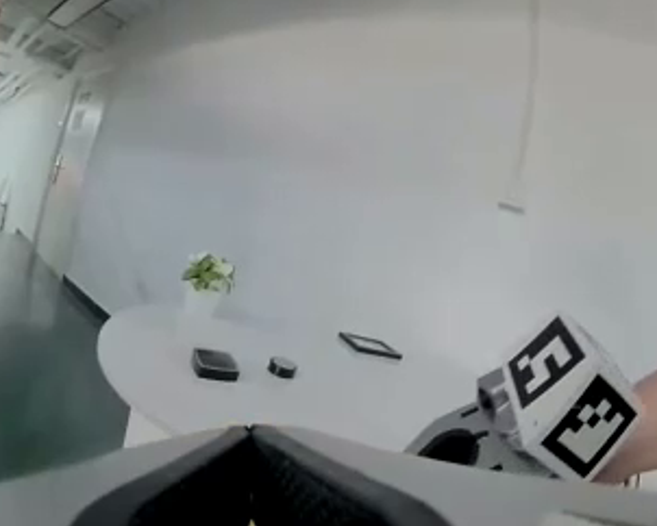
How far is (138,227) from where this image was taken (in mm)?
1925

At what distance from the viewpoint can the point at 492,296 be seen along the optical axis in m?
1.10

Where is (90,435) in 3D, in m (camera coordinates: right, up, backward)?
(-0.959, -0.737, -1.035)

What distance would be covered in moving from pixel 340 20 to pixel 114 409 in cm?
220.7

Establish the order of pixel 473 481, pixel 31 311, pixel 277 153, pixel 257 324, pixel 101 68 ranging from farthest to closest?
pixel 101 68 → pixel 31 311 → pixel 277 153 → pixel 257 324 → pixel 473 481

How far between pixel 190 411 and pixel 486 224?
110.8 cm

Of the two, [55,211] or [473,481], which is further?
[55,211]

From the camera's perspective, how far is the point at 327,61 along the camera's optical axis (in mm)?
1448

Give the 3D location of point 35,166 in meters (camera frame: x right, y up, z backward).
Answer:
(-3.578, 1.271, -3.002)

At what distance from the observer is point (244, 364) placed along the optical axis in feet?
1.77

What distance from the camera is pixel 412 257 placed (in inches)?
48.40

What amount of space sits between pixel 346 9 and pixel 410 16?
335 millimetres

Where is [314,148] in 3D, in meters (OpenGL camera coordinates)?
(-0.053, 0.511, -1.433)

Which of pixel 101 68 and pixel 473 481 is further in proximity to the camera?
pixel 101 68

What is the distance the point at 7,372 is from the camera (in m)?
1.07

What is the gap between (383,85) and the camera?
52.24 inches

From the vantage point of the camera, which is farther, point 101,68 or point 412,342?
point 101,68

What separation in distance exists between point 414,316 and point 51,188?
12.439ft

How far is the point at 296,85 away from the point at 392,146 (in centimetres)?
60.7

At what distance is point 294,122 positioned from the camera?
149.1cm

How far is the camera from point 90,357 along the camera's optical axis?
156.3 cm

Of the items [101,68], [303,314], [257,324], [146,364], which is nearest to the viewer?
[146,364]

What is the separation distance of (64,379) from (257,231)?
4.155ft
